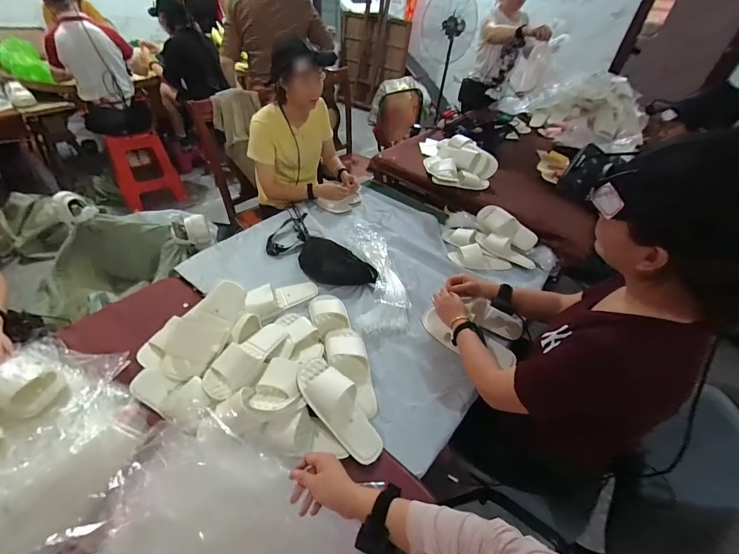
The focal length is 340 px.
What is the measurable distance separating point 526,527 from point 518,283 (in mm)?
652

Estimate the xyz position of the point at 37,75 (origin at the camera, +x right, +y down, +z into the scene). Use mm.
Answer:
(-1791, -1084, 1816)

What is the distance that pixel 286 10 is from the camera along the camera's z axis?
140.9 centimetres

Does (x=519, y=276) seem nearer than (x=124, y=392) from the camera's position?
No

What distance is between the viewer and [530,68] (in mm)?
1456

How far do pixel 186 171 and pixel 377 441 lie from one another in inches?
93.70

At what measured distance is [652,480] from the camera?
0.74 metres

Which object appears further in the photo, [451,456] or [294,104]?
[294,104]

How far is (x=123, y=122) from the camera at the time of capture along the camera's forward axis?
1.88 metres

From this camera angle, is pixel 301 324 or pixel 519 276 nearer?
pixel 301 324

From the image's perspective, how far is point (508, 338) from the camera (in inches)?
36.88

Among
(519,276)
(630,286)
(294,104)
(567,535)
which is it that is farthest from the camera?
(294,104)

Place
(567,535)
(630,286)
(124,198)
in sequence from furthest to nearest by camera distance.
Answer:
(124,198) > (567,535) > (630,286)

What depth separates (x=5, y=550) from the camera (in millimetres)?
540

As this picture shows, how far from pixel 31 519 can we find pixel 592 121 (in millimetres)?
2341

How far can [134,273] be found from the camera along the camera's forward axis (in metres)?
1.32

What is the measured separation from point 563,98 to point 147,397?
2.00 m

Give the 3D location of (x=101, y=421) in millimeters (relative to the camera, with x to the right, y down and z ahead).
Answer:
(-556, 300, 697)

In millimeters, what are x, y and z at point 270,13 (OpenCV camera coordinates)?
(-422, -1116, 1430)

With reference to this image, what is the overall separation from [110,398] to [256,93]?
1.28 m

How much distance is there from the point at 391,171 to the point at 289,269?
66.3 cm

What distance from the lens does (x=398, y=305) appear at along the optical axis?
984 mm

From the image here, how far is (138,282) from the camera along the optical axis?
4.288ft
